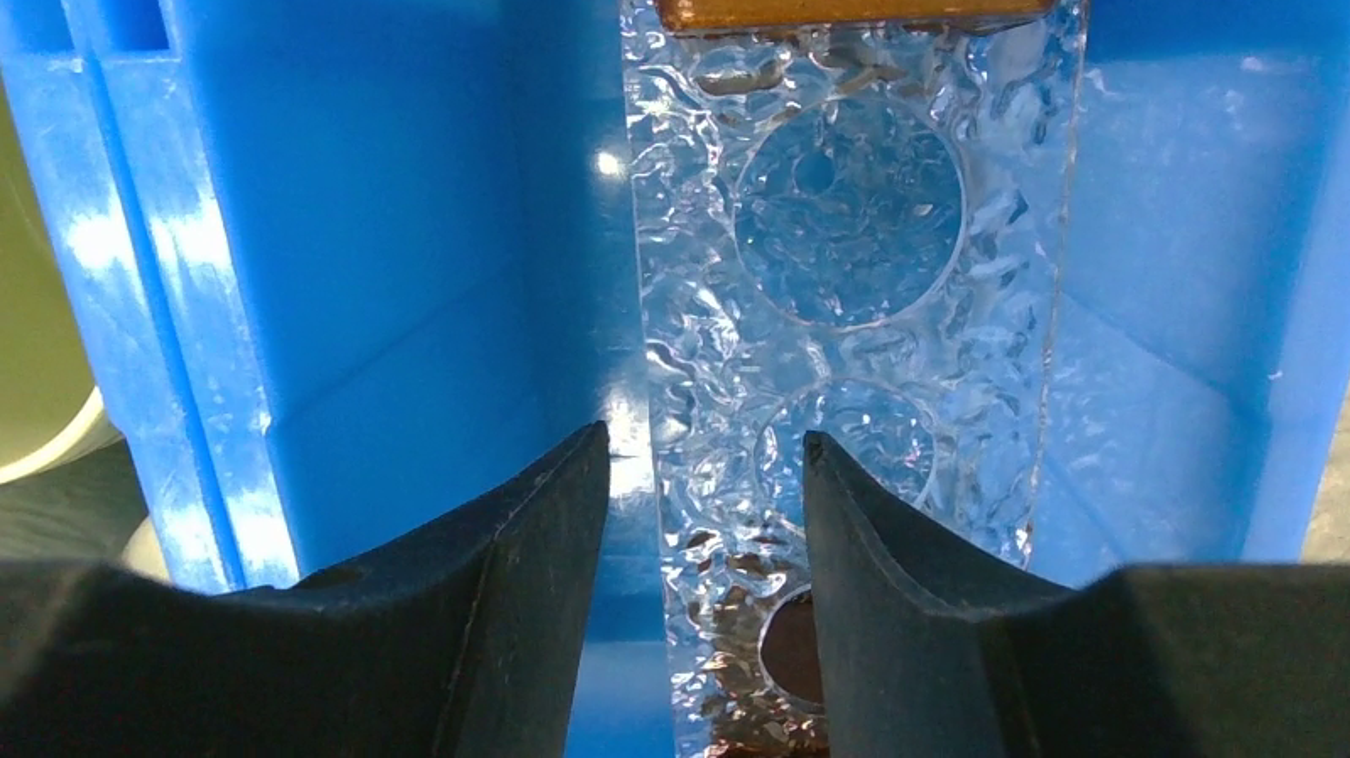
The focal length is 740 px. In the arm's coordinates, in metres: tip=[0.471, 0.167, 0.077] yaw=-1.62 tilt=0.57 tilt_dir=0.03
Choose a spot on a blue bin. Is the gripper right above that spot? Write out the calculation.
Blue bin: at (320, 120)
Going straight down, the gripper lands at: (701, 441)
Error right in the picture ≈ -0.052 m
Error up in the picture ≈ 0.063 m
Picture right, in the arm's axes = (cos(yaw), sin(yaw)) = (cos(-1.62), sin(-1.62)) = (-0.049, -0.999)
Picture up, in the arm's axes = (-sin(yaw), cos(yaw)) = (0.999, -0.049)
Move = error right × picture right + error up × picture up = -0.052 × (-0.049, -0.999) + 0.063 × (0.999, -0.049) = (0.065, 0.049) m
New position = tip + move = (0.471, 0.167) + (0.065, 0.049) = (0.536, 0.216) m
Distance to move = √(0.065² + 0.049²) = 0.081 m
Lined up (within 0.02 m)? 0.081 ≥ 0.02, so no
